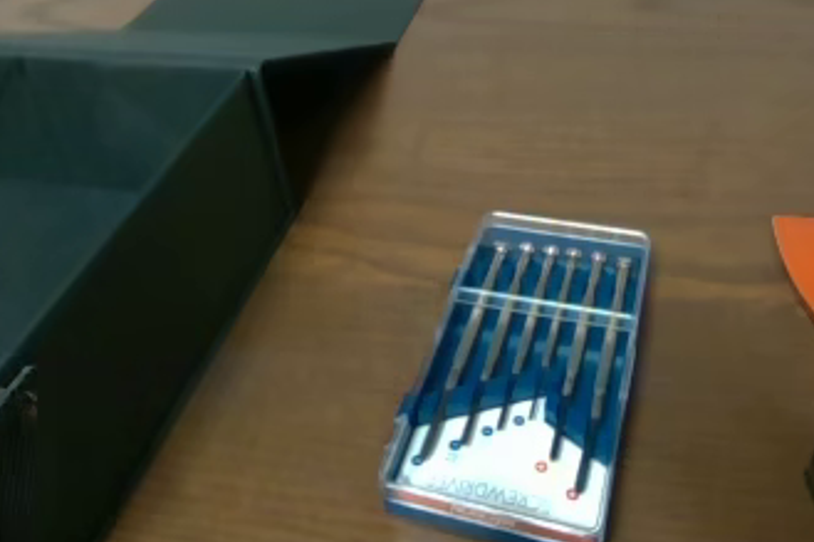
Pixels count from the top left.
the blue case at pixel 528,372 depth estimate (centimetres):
29.0
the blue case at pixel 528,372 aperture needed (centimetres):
7.2
